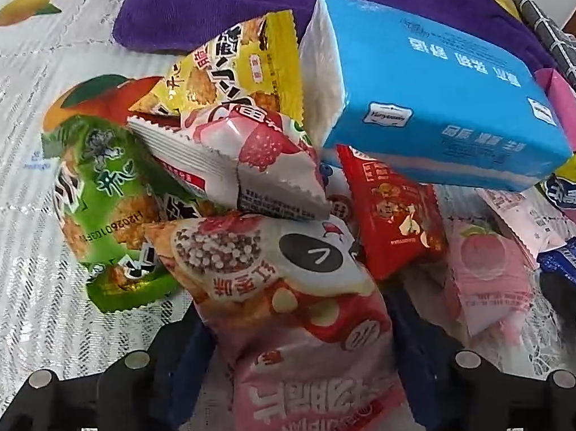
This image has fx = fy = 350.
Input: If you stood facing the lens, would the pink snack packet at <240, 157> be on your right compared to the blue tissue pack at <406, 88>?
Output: Yes
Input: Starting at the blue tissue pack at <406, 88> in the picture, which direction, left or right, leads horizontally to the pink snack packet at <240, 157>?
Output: Left
